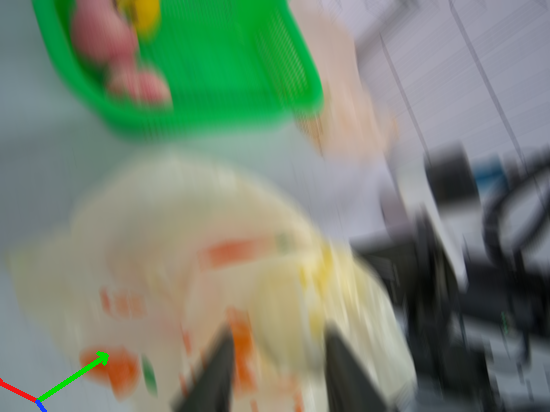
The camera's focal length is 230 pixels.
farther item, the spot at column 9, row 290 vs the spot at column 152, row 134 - The spot at column 152, row 134
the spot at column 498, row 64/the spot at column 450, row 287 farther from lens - The spot at column 498, row 64
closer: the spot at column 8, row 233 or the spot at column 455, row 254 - The spot at column 455, row 254
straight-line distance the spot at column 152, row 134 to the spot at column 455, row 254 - 354mm
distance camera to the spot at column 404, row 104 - 694mm
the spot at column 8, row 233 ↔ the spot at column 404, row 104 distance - 850mm
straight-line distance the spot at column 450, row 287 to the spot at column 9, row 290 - 375mm
